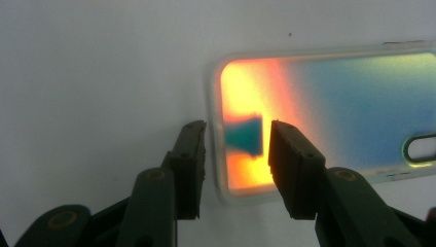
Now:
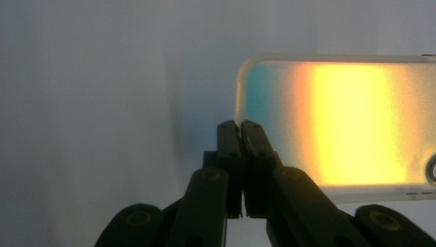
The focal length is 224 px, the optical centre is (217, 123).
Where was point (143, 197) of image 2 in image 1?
hidden
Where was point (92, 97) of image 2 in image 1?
[109, 67]
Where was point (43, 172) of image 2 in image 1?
[79, 159]
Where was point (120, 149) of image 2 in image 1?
[154, 125]
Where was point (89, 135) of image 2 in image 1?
[116, 113]
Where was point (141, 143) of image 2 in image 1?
[176, 115]
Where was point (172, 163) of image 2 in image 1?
[219, 136]
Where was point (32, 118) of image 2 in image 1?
[55, 102]
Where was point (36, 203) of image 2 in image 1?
[80, 191]
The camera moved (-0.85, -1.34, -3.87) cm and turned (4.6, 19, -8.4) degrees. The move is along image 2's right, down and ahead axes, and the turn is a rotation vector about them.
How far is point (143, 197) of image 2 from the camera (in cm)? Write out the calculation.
Match in image 1: hidden, so can't triangulate
Depth by eye: about 14.3 cm
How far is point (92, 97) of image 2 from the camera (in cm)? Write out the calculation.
Match in image 1: (109, 67)
Lens distortion: small
Without the rotation = (109, 67) rotated by (-4.6, -19, 8.4) degrees = (11, 49)
Parallax in x = 11 - 92 = -81 px
Pixels from centre = 11 - 217 = -206 px
Depth = (focal length * move right - pixels from centre * move ahead) / parallax = (224 * (-0.85) - (-206) * (-3.87)) / (-81) = (-190.4 - 797.22) / (-81) = -987.62 / (-81) = 12.2 cm
